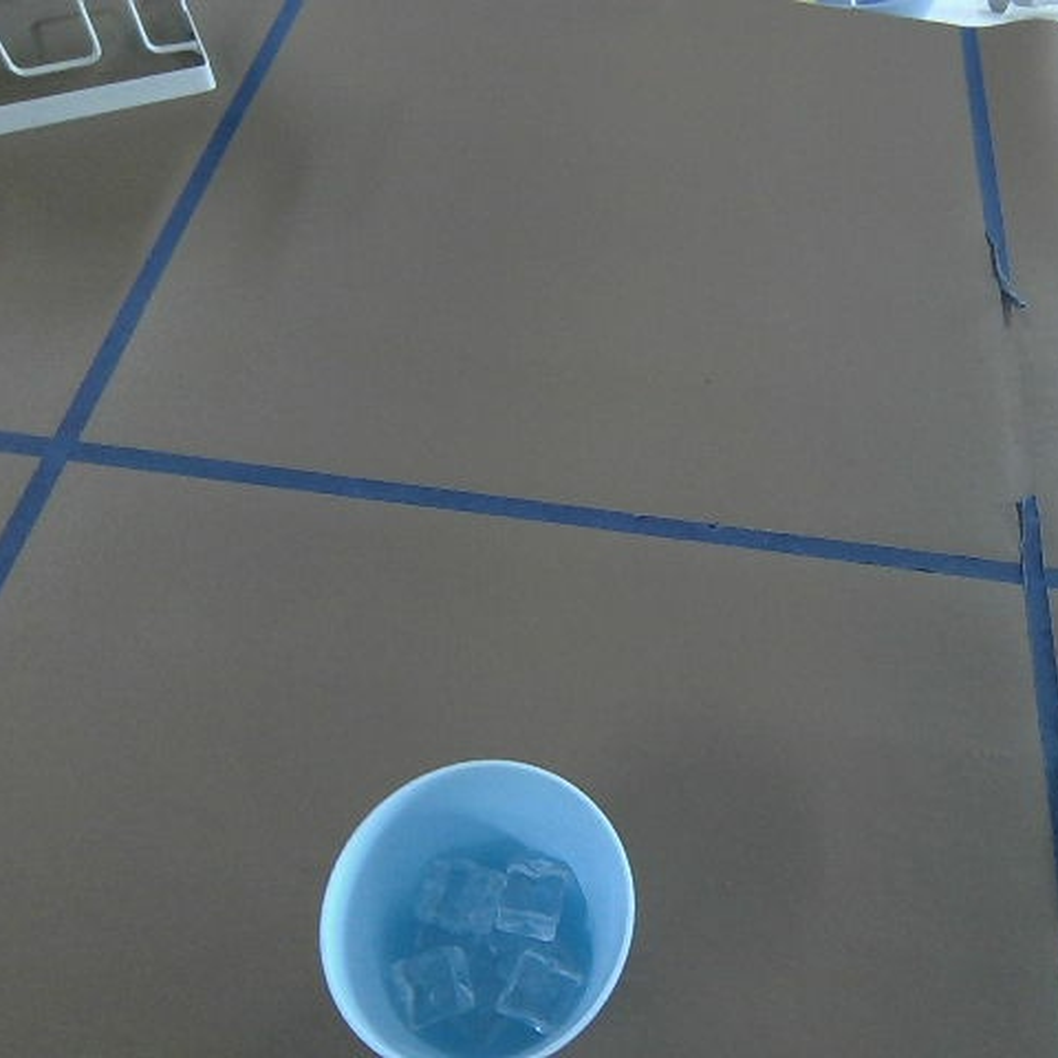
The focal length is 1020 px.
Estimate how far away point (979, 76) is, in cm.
60.8
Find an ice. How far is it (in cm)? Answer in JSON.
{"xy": [433, 990], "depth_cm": 29.4}
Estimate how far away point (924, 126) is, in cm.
57.8
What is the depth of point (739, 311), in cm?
48.9
